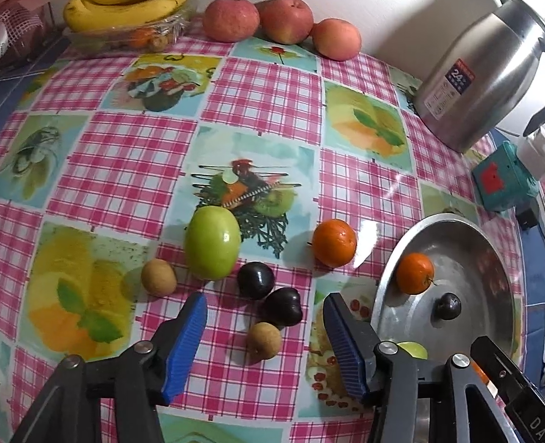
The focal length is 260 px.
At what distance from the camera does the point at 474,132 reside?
27.7 centimetres

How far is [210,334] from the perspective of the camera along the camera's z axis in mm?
169

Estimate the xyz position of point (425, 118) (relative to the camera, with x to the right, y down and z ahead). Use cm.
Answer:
(22.6, -15.1, 31.2)

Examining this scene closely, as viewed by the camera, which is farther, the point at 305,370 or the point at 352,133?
the point at 352,133

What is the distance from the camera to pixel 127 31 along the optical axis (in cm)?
22.7

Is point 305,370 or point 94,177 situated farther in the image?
point 94,177

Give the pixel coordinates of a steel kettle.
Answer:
(487, 70)

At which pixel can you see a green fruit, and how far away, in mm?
(212,243), 160 mm

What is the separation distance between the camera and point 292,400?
6.31 inches

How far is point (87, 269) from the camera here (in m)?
0.17

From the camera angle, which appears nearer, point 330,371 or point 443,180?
point 330,371

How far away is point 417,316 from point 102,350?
26.9 centimetres

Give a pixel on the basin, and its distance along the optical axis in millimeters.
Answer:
(482, 251), 224 millimeters

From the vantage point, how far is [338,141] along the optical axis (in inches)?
10.14

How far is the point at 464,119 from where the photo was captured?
266 millimetres

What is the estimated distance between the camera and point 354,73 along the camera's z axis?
1.070ft

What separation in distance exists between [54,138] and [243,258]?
244 mm

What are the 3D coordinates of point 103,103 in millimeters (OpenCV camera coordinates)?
(-185, -133, 221)

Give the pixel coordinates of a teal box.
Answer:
(499, 180)

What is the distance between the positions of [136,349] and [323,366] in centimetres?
15.3

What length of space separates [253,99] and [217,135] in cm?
6.4
